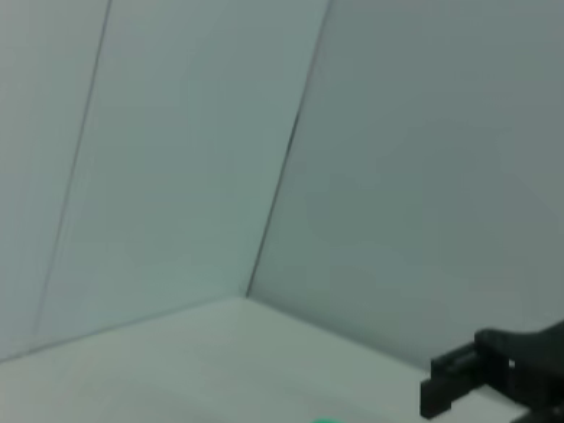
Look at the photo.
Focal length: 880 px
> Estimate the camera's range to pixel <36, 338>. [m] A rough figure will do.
About 0.68 meters.
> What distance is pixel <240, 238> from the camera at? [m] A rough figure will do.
About 0.96 meters.
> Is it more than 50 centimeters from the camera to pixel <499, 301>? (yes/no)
Yes.
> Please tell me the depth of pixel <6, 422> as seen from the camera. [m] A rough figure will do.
About 0.56 meters.
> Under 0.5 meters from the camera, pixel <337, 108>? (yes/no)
No.
